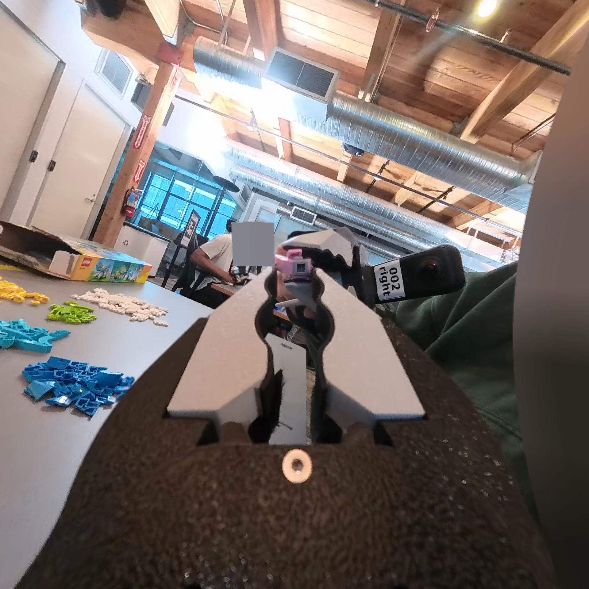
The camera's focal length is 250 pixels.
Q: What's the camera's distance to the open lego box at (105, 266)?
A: 0.59 metres or so.
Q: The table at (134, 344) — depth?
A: Somewhere near 0.36 metres.
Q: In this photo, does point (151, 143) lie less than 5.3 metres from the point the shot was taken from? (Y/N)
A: Y
